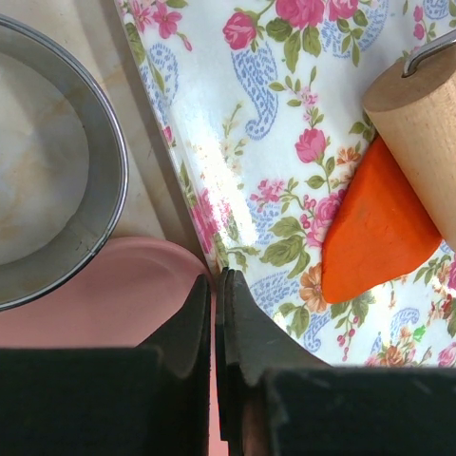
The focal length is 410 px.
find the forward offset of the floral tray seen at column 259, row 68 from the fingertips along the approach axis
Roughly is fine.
The axial distance from the jaws to the floral tray is 7 cm.
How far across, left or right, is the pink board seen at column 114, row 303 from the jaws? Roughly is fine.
The off-center distance of the pink board from the gripper centerline is 4 cm left.
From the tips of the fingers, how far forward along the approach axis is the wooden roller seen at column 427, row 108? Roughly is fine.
Along the gripper's pointing direction, the wooden roller seen at column 427, row 108 lies ahead of the fingertips by 5 cm.
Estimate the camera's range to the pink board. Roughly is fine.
From the lens, the pink board is about 14 cm away.
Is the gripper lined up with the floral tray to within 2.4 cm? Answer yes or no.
No
